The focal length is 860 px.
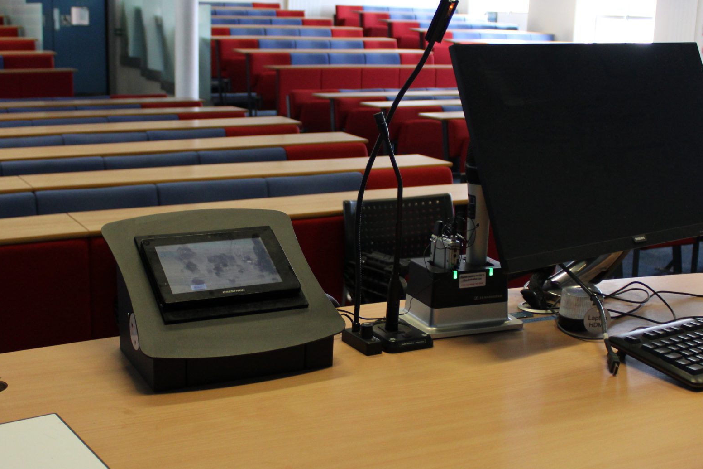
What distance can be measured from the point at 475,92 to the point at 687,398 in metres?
0.56

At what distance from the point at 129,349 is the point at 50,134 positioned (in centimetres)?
362

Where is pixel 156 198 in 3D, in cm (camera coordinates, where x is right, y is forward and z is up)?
(-75, 328, 14)

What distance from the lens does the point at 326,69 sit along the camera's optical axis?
9353 millimetres

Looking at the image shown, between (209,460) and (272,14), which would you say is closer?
(209,460)

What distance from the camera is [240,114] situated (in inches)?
242

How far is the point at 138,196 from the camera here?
3.23m

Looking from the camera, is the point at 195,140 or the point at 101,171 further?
the point at 195,140

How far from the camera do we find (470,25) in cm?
1563

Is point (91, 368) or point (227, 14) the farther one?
point (227, 14)

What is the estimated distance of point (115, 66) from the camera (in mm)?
13074

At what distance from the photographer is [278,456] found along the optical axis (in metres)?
1.07

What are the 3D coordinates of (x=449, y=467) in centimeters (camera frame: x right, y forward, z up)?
(12, 105, -29)

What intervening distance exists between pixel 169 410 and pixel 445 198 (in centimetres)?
94

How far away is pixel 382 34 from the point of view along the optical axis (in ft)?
49.0

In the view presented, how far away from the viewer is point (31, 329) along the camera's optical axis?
2414 mm

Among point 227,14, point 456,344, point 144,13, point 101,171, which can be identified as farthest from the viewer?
point 227,14

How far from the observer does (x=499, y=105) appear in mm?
1368

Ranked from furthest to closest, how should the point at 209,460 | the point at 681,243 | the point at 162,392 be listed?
the point at 681,243 > the point at 162,392 > the point at 209,460

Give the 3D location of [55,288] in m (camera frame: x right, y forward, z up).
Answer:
(-0.84, 2.41, -0.15)

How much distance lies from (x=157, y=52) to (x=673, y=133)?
30.9ft

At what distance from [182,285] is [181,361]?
0.12 meters

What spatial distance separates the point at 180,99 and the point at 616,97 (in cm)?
596
